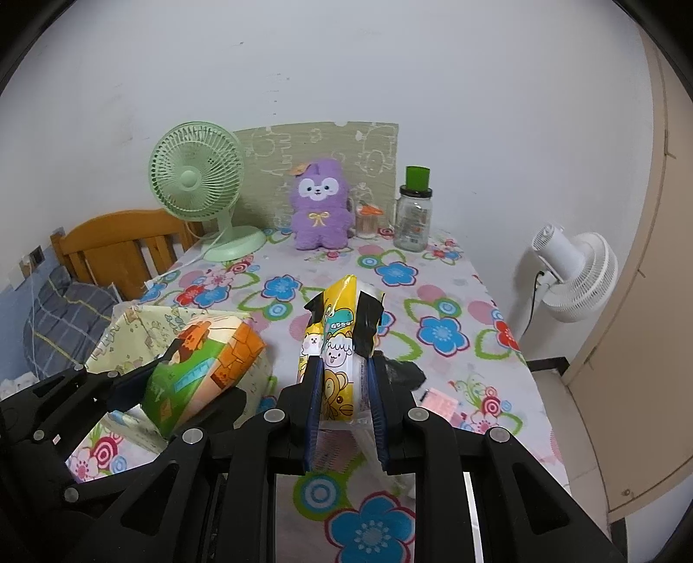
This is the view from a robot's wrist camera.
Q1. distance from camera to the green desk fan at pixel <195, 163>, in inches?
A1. Close to 15.7 in.

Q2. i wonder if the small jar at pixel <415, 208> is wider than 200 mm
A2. Nope

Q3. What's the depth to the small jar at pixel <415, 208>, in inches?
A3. Around 20.8 in.

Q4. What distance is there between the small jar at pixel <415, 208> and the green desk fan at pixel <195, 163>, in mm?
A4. It comes to 452 mm.

